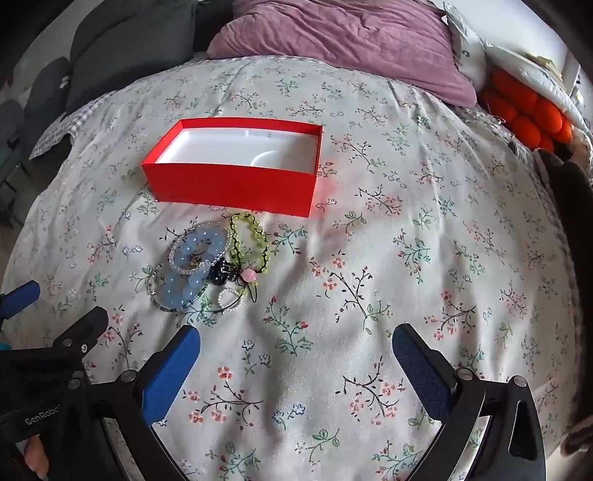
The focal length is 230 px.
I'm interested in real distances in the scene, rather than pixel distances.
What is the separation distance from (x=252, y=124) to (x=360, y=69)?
0.465m

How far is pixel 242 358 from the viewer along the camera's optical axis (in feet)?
0.515

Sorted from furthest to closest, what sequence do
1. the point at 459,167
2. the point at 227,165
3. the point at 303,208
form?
1. the point at 459,167
2. the point at 303,208
3. the point at 227,165

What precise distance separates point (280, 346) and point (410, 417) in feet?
0.409

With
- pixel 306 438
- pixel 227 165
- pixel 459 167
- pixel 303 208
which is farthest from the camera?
pixel 459 167

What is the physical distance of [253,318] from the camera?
0.575 feet

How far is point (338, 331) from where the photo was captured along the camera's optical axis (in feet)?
0.549

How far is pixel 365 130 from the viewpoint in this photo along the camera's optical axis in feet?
1.051

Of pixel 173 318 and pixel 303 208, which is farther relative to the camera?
pixel 303 208

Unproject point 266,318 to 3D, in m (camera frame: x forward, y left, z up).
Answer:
(0.175, 0.024, -0.062)

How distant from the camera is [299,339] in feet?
0.535

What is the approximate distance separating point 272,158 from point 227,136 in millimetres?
67

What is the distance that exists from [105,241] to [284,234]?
0.208 m

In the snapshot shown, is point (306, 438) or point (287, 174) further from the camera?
point (287, 174)

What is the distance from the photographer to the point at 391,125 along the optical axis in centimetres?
33.7

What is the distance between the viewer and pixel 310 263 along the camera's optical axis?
0.198 meters

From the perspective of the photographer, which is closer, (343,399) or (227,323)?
(343,399)

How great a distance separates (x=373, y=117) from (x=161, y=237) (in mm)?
367

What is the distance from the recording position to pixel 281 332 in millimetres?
167

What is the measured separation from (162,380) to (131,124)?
0.532 m

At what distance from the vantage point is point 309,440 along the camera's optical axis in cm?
11.6

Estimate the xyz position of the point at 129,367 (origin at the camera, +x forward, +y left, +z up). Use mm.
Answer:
(135, 143, -104)

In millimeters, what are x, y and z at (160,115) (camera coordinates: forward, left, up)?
(343, 263, 252)
